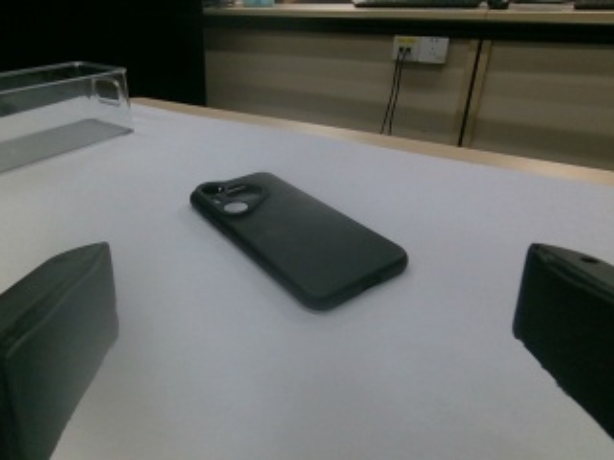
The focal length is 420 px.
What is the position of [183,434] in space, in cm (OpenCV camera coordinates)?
(-5.0, 8.2, 16.3)

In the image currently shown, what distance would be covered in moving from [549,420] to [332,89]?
154.2 centimetres

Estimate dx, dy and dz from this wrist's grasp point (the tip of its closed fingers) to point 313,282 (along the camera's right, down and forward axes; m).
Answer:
(0.003, 0.023, 0.121)

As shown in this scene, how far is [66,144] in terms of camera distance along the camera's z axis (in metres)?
0.427

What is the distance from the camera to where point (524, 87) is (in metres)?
1.359

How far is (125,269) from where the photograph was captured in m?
0.256

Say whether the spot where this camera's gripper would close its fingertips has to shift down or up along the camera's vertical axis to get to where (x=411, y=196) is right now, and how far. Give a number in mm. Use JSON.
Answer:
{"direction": "up", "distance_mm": 34}

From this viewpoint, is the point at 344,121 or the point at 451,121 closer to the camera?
the point at 451,121

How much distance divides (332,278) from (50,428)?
0.183 meters

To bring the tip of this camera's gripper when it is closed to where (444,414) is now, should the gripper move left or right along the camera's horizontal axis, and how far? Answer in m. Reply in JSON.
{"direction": "right", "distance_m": 0.056}

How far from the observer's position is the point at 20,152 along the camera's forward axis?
1.269 ft

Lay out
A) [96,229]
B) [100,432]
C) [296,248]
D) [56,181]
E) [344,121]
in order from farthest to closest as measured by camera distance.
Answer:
[344,121]
[56,181]
[96,229]
[296,248]
[100,432]

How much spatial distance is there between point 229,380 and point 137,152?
32.4cm

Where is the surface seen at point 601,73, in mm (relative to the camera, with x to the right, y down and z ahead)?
(851, -454, 1269)

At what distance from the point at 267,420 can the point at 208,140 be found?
358 mm

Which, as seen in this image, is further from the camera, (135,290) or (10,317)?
(135,290)

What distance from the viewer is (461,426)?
171mm

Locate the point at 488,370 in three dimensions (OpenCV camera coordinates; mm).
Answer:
(82, 64, 196)

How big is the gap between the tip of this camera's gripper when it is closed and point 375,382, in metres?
0.102

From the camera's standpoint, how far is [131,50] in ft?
4.241

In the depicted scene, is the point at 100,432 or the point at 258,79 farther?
the point at 258,79

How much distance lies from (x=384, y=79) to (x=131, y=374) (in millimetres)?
1482

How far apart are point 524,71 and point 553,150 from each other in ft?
0.898

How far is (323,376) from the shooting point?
190 mm

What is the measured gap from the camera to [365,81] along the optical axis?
60.15 inches

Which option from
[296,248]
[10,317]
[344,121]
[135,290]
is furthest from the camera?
[344,121]

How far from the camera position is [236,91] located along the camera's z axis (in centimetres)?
176.9
